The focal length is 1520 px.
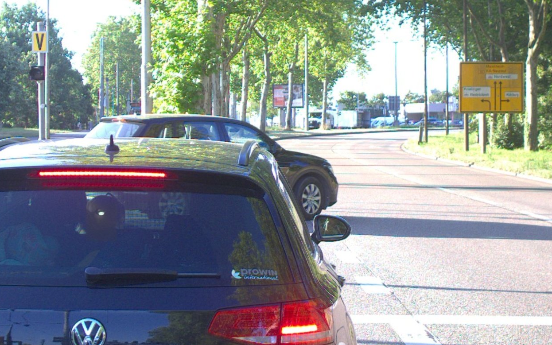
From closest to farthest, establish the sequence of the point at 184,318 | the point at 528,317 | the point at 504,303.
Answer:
the point at 184,318 → the point at 528,317 → the point at 504,303

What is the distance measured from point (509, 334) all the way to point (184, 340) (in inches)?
265

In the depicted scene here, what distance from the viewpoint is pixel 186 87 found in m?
40.9

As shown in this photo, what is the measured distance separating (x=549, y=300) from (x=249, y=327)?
909 cm

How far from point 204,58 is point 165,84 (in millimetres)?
1257

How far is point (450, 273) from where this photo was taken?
51.5 feet

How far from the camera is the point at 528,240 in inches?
804

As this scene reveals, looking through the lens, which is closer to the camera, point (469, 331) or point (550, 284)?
point (469, 331)

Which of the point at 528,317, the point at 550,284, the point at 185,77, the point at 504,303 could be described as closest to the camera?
the point at 528,317

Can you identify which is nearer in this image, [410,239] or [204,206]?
[204,206]

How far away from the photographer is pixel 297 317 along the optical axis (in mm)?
4873

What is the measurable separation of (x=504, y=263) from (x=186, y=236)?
1235 centimetres

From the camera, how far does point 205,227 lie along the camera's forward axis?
4942 mm

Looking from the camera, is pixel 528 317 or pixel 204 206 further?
pixel 528 317

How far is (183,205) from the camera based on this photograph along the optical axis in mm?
4899

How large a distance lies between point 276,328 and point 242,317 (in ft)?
0.43

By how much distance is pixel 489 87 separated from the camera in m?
67.5

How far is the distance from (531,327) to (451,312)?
1.02m

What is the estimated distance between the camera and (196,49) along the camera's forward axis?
40819 millimetres

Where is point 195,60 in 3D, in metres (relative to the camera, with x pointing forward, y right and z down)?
(40.45, -2.16, -2.96)

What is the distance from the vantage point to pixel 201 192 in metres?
4.99

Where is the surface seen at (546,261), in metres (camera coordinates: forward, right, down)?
(17.39, 3.09, 1.00)

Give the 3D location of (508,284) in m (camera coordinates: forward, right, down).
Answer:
(14.79, 2.25, 1.08)
